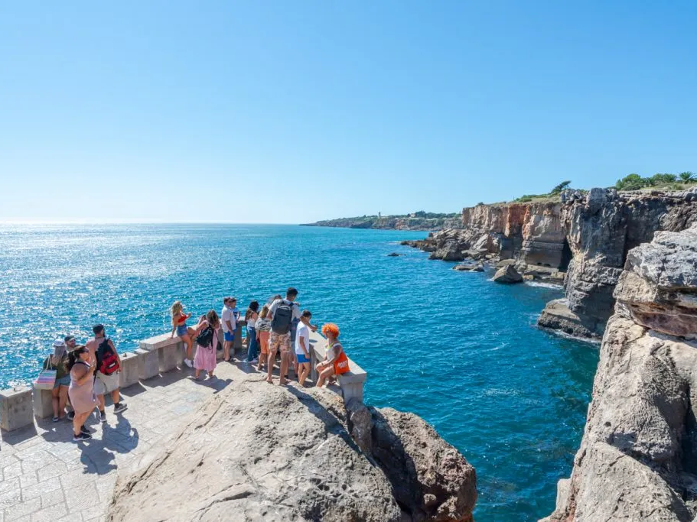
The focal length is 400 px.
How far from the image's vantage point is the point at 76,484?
6291 mm

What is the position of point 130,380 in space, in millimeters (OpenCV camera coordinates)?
(-5389, 2952, 9755)

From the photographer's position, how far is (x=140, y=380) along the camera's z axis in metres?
10.0

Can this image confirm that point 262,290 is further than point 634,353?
Yes

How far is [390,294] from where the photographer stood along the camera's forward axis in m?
40.0

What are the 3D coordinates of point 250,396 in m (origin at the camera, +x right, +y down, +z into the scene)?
(-1.53, 2.11, 6.22)

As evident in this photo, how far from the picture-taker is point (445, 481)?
718 centimetres

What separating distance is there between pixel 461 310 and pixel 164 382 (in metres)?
27.5

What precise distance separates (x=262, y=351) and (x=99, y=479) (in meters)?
4.42

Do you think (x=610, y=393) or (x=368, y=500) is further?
(x=610, y=393)

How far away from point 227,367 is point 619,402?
9004mm

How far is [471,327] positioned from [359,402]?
22.9 meters

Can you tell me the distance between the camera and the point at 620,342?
9.12m

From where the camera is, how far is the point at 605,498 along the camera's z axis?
6752 mm

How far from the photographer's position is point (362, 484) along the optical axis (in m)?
5.51

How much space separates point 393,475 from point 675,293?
21.1 feet

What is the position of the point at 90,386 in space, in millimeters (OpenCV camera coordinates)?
(-4908, 2391, 7487)

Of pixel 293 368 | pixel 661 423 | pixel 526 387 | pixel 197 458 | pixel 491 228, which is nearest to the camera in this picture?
pixel 197 458

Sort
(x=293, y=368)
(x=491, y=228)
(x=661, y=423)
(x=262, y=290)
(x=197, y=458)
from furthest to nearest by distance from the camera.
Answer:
(x=491, y=228)
(x=262, y=290)
(x=293, y=368)
(x=661, y=423)
(x=197, y=458)

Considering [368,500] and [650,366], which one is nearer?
[368,500]

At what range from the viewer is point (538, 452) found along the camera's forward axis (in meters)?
13.8

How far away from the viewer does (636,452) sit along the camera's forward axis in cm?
724

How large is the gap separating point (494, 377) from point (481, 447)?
21.9 feet
